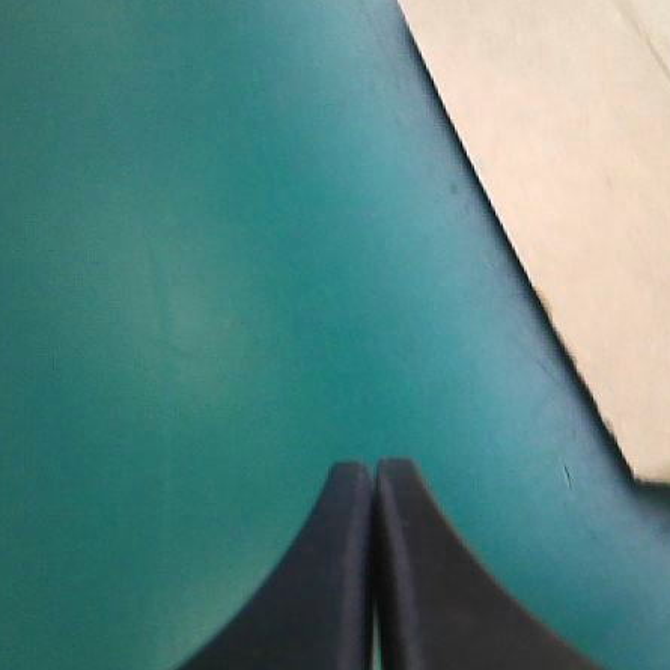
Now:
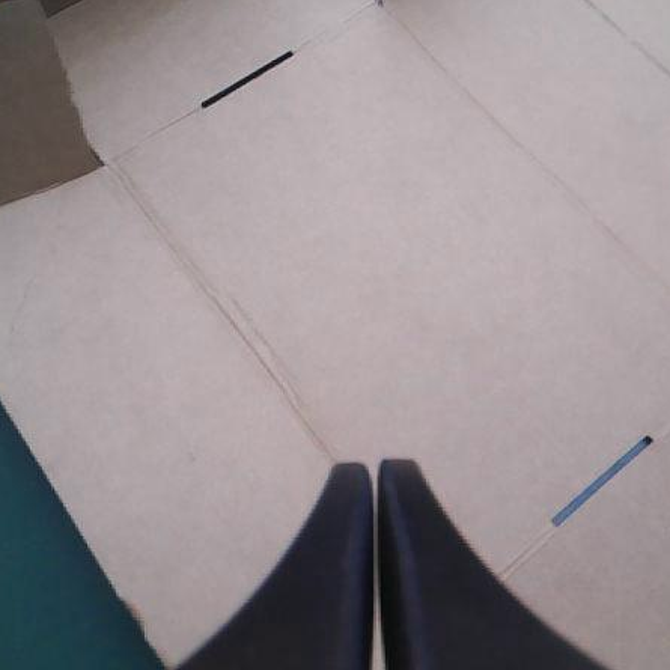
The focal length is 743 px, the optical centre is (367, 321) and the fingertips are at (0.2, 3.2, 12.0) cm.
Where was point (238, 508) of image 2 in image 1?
[650, 236]
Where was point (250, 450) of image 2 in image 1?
[668, 188]
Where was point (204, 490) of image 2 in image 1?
[617, 213]
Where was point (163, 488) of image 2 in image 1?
[577, 204]
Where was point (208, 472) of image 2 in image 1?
[622, 198]
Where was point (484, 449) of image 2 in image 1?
out of view
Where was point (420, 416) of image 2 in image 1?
out of view
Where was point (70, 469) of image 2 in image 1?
[496, 169]
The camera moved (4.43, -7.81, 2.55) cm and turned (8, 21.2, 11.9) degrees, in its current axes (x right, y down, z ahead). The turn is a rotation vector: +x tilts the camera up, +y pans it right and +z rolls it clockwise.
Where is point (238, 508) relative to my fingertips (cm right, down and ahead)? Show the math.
Match in image 1: (650, 236)
Lens distortion: small
With the camera's turn undone = (650, 236) rotated by (-8, -21.2, -11.9) degrees = (352, 318)
Shift in y = 318 - 508 = -190 px
Pixels from centre = 318 - 321 = -3 px
Depth = (focal length · move down - pixels from centre · move ahead) / shift = (743 · (-7.81) - (-3) · 2.55) / (-190) = (-5802.83 - (-7.65)) / (-190) = -5795.18 / (-190) = 30.5 cm
Right of the camera = (x - centre x) · depth / focal length = (238 - 367) · 30.5 / 743 = -5.3 cm
Down from the camera = (y - centre y) · depth / focal length = (508 - 321) · 30.5 / 743 = 7.7 cm
From the fingertips = (right, down, depth) - fingertips = (-5.3, 7.7, 30.5) - (0.2, 3.2, 12.0) = (-5.5, 4.5, 18.5) cm
Between the fingers? no
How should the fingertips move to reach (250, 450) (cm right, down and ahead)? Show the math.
Match in image 1: (668, 188)
Lens distortion: small
With the camera's turn undone = (668, 188) rotated by (-8, -21.2, -11.9) degrees = (357, 272)
Shift in y = 272 - 450 = -178 px
Pixels from centre = 272 - 321 = -49 px
Depth = (focal length · move down - pixels from centre · move ahead) / shift = (743 · (-7.81) - (-49) · 2.55) / (-178) = (-5802.83 - (-124.95)) / (-178) = -5677.88 / (-178) = 31.9 cm
Right of the camera = (x - centre x) · depth / focal length = (250 - 367) · 31.9 / 743 = -5.0 cm
Down from the camera = (y - centre y) · depth / focal length = (450 - 321) · 31.9 / 743 = 5.5 cm
From the fingertips = (right, down, depth) - fingertips = (-5.0, 5.5, 31.9) - (0.2, 3.2, 12.0) = (-5.2, 2.3, 19.9) cm
Between the fingers? no
